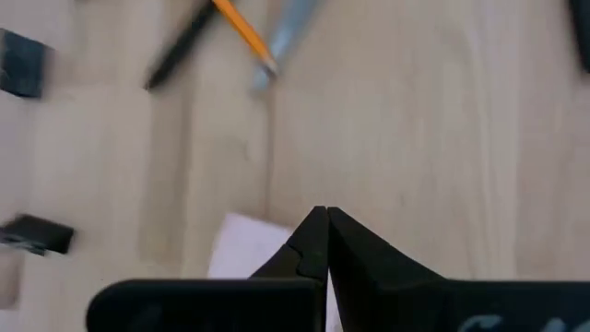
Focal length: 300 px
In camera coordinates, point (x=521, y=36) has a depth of 16.8 cm.
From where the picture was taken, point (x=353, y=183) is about 16.8 cm away.
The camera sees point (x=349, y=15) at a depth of 17.2 cm.
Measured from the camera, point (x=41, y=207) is 17.3 cm away.
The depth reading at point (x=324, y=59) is 17.1 cm.
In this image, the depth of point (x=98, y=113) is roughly 17.4 cm.
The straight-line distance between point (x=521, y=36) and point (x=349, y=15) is 9.8 cm.
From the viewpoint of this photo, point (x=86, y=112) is 17.4 cm away.
